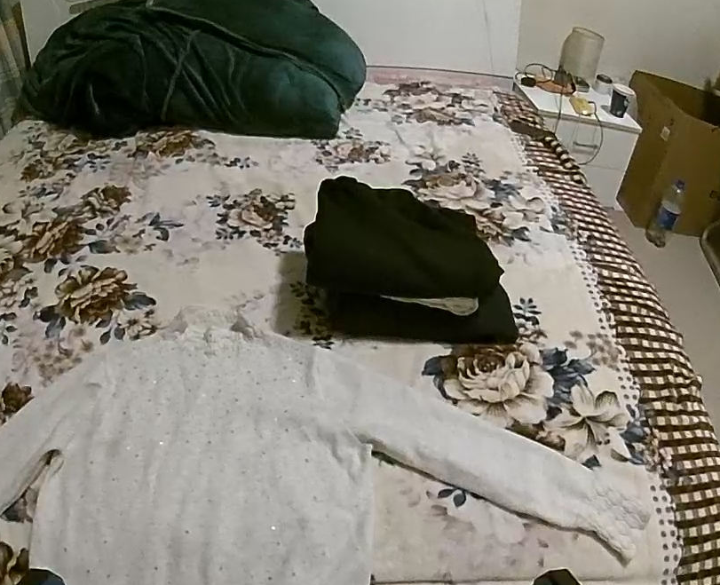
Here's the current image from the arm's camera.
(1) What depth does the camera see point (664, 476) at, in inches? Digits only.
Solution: 29.3
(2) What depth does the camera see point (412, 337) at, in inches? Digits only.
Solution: 35.3
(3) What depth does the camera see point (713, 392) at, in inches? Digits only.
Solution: 60.3
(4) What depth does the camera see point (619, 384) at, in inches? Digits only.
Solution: 34.0
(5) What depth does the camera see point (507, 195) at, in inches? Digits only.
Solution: 49.8
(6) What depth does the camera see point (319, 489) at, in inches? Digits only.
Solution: 27.5
